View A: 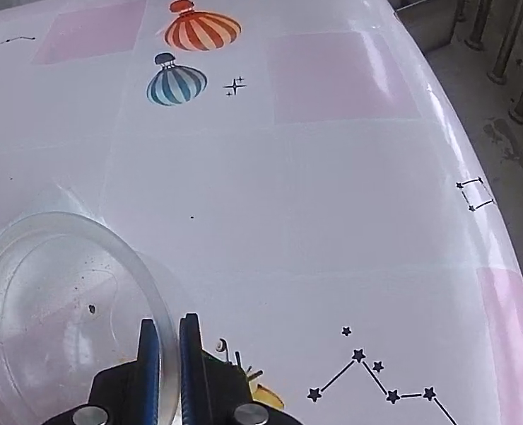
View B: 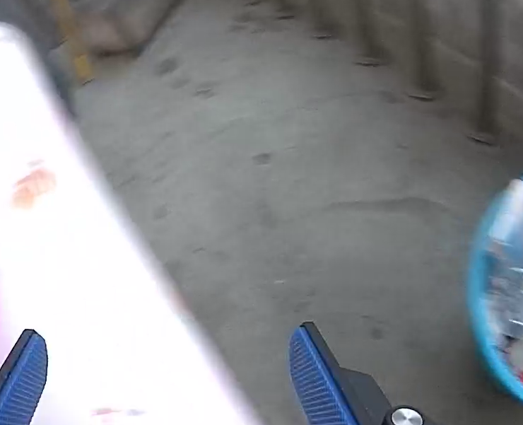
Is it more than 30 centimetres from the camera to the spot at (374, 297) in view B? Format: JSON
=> {"answer": true}
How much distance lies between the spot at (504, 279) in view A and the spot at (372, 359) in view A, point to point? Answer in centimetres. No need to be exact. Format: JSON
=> {"answer_cm": 9}
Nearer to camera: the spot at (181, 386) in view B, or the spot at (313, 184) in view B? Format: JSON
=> {"answer": "spot at (181, 386) in view B"}
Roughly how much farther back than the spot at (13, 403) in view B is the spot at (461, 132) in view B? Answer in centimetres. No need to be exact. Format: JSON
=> {"answer_cm": 65}
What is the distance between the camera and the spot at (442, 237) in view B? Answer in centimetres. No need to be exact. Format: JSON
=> {"answer_cm": 65}
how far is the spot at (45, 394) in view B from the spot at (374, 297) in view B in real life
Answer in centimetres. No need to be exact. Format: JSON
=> {"answer_cm": 55}
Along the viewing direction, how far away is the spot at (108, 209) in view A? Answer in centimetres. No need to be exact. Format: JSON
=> {"answer_cm": 23}
